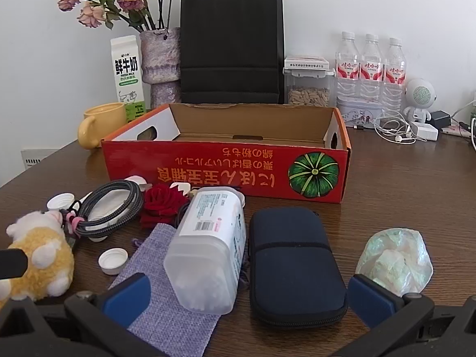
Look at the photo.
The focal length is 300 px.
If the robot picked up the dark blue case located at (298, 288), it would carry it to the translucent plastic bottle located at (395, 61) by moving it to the right in the frame.
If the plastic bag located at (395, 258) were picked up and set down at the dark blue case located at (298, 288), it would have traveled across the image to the left.
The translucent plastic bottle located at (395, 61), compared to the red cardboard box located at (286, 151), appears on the right side in the image.
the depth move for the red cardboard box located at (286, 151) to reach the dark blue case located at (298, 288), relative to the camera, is closer
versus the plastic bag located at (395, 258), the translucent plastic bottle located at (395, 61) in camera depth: farther
